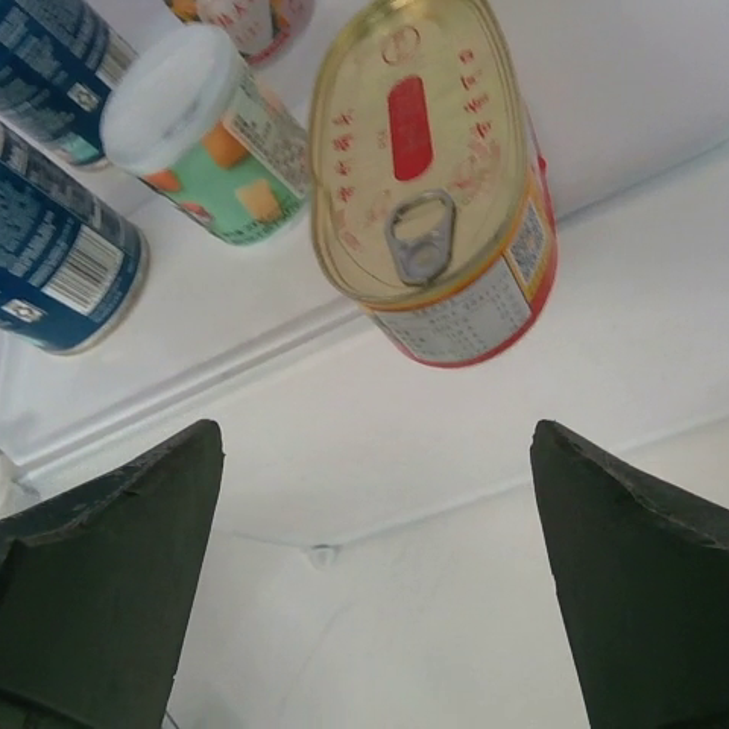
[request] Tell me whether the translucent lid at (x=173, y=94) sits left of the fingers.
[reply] Yes
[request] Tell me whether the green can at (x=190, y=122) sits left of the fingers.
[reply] Yes
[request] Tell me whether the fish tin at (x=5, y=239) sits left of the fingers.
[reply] Yes
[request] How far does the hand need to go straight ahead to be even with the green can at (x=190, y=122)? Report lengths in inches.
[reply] The fingertips would draw level with the green can at (x=190, y=122) after a forward move of 5.0 inches.
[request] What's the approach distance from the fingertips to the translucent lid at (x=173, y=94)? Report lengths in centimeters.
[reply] Along where the gripper points, the separation between its tips and the translucent lid at (x=173, y=94) is 14.3 centimeters.
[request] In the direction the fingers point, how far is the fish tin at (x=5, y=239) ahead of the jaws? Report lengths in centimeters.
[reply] Only counting the approach direction, the fish tin at (x=5, y=239) is forward of the fingertip plane by 11.8 centimeters.
